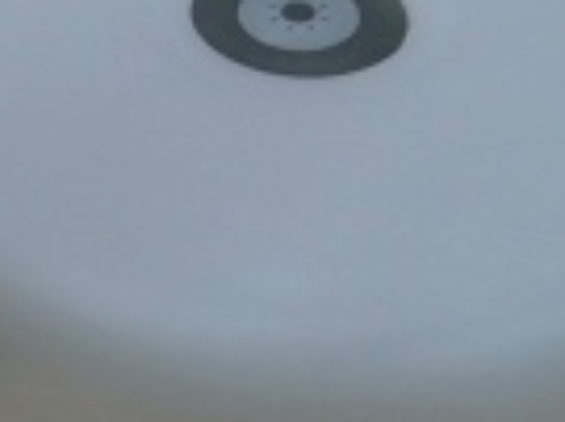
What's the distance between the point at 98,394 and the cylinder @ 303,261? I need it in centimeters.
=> Roughly 1.5cm
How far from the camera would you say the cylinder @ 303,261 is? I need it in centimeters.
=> Roughly 5.4cm
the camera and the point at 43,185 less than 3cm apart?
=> Nope
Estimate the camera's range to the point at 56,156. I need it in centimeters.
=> Roughly 5.9cm
